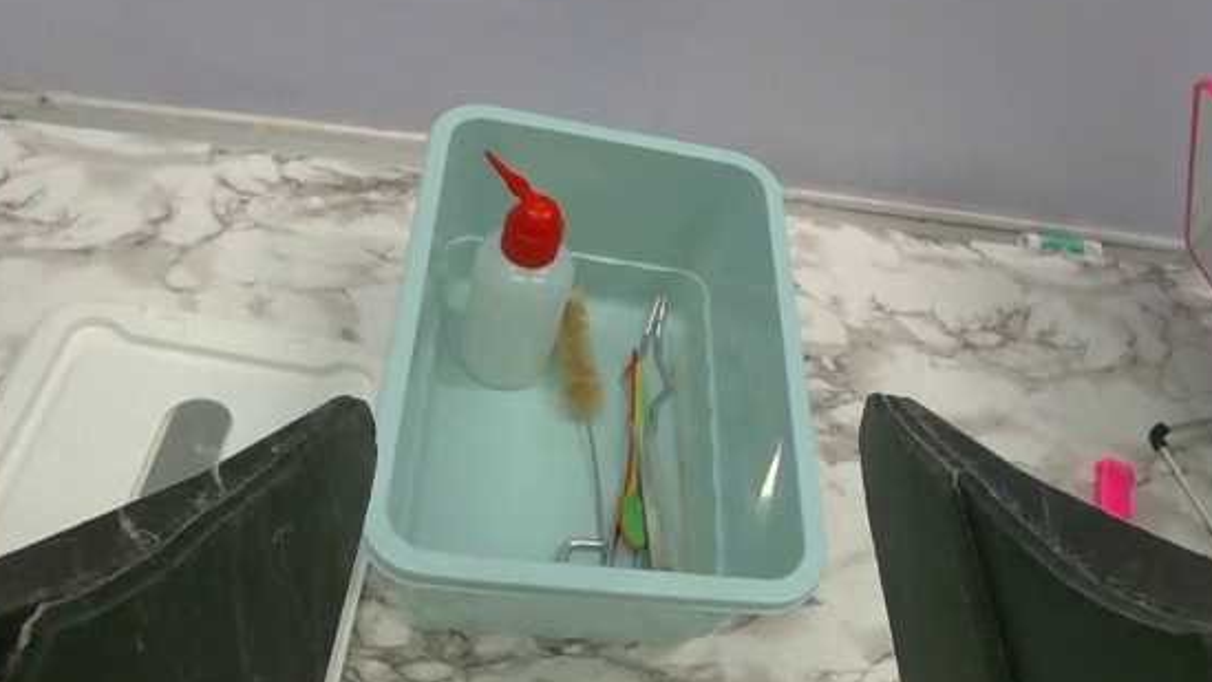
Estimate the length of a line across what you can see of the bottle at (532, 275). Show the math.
Actual span ≈ 5.6 cm
Edges: (476, 268), (572, 281)
Apparent span = √((572 - 476)² + (281 - 268)²) = 97 px
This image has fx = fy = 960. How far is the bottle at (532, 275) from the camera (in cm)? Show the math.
Distance from the camera = focal length · actual span / apparent span = 960 · 5.6 / 97 = 55.4 cm
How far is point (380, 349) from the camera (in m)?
0.61
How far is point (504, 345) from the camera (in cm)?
58.7
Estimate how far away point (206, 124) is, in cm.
69.2
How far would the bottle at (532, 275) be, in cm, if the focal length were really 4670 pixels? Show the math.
Distance from the camera = focal length · actual span / apparent span = 4670 · 5.6 / 97 = 269.6 cm
